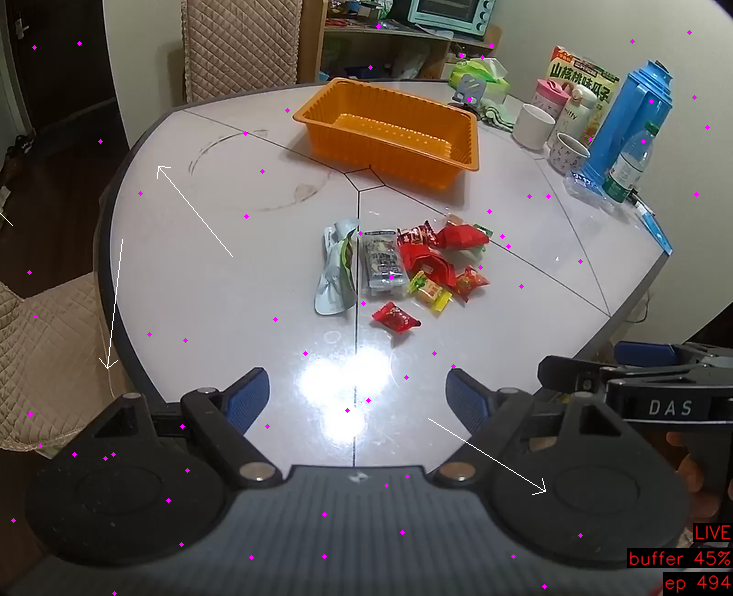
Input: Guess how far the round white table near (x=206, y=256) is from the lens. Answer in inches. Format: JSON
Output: {"answer_in": 14.2}
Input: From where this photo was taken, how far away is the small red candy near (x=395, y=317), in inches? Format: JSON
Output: {"answer_in": 13.1}
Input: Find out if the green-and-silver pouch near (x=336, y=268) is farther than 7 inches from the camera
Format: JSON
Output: {"answer": true}
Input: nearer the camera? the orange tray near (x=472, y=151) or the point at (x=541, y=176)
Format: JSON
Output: {"answer": "orange tray near (x=472, y=151)"}
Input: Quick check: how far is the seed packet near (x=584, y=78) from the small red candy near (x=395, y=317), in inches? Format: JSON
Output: {"answer_in": 33.2}
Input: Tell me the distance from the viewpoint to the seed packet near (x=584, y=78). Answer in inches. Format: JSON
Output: {"answer_in": 24.0}
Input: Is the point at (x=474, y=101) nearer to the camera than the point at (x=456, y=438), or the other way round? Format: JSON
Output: {"answer": "point at (x=456, y=438)"}
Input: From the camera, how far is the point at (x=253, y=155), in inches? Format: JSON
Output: {"answer_in": 18.9}
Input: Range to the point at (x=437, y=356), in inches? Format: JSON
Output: {"answer_in": 13.2}
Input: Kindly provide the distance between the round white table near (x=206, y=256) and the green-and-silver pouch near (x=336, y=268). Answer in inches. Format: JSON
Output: {"answer_in": 6.0}
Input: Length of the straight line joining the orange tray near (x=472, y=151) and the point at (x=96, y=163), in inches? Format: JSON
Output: {"answer_in": 84.2}
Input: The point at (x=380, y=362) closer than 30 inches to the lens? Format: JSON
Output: {"answer": true}
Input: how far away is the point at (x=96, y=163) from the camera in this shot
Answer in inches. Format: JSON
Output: {"answer_in": 60.0}
